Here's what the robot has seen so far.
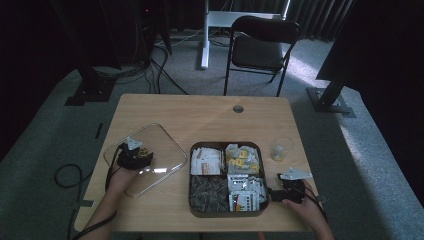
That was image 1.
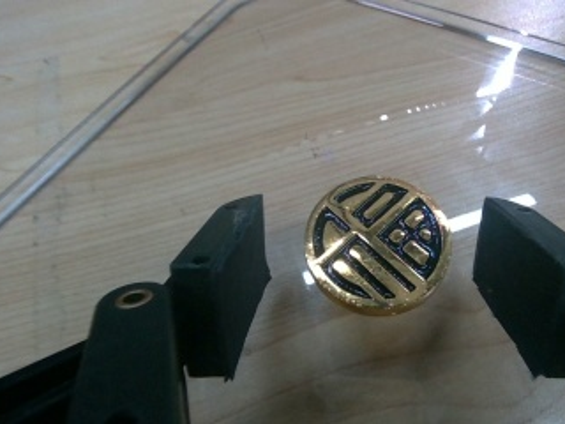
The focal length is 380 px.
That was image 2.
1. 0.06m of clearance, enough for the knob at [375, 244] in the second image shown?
Yes
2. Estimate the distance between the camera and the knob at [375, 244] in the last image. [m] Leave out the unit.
0.086
